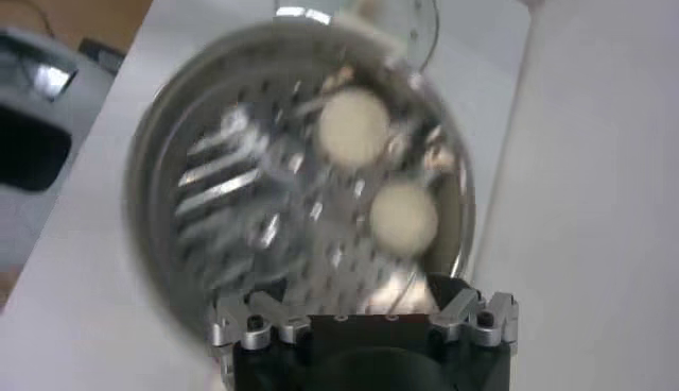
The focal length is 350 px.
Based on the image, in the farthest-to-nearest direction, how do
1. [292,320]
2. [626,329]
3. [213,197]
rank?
1. [626,329]
2. [213,197]
3. [292,320]

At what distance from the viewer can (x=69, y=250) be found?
1.363ft

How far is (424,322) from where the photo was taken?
0.158 m

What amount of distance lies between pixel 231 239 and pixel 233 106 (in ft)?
0.425

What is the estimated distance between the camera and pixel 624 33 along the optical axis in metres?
0.495

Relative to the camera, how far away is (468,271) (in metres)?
0.591

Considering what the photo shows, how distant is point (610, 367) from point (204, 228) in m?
0.442

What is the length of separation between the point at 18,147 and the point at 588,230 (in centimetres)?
112.5

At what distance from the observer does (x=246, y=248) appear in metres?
0.332

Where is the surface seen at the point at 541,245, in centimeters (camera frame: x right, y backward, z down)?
(28.8, -50.2, 6.4)

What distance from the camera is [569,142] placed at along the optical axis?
0.519m

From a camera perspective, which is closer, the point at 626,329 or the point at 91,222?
the point at 626,329

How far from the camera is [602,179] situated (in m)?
0.452

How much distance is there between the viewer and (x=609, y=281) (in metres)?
0.401

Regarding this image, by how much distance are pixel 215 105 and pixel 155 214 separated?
4.58 inches

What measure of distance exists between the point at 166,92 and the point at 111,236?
0.262 meters

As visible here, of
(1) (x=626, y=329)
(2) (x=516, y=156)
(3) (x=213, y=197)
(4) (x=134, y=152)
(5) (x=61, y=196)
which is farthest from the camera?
(2) (x=516, y=156)

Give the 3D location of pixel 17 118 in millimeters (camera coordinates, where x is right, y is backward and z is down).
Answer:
(-752, -802, -193)

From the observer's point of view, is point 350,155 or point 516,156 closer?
point 350,155

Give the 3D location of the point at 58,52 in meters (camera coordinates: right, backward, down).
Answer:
(-0.725, -0.885, -0.381)

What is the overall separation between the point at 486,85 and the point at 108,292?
0.663 metres

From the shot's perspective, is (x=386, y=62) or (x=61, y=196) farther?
(x=61, y=196)

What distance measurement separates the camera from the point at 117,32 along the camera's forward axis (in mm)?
1140
